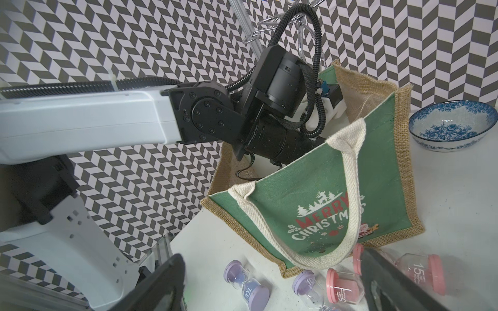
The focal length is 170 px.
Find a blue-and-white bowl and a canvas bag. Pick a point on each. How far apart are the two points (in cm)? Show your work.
Blue-and-white bowl: at (447, 126), depth ≈ 37.5 cm
Canvas bag: at (294, 213), depth ≈ 22.2 cm
Gap in the image plane ≈ 38.4 cm
Depth gap = 37.5 - 22.2 = 15.3 cm
Total distance = √(gap in the image plane² + depth gap²) = √(38.4² + 15.3²) = 41.3 cm
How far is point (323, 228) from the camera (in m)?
0.25
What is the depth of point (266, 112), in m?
0.23
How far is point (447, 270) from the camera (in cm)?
23.8
